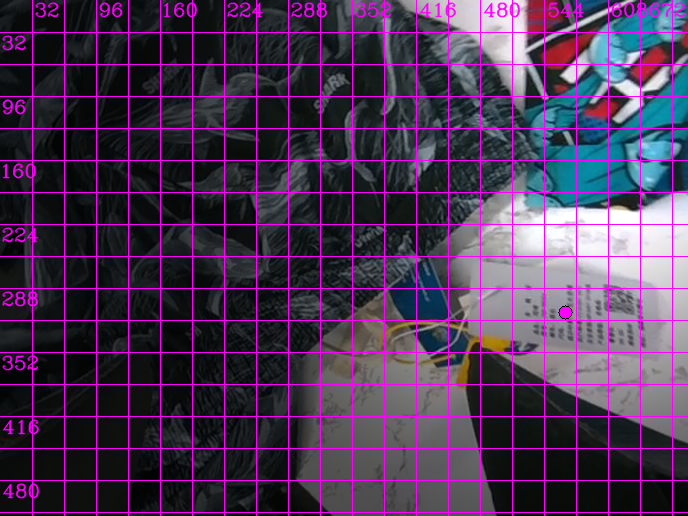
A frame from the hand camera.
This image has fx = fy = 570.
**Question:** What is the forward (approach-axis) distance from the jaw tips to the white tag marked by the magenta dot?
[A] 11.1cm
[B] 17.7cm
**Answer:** A

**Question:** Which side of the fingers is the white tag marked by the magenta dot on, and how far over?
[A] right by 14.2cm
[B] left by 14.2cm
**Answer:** A

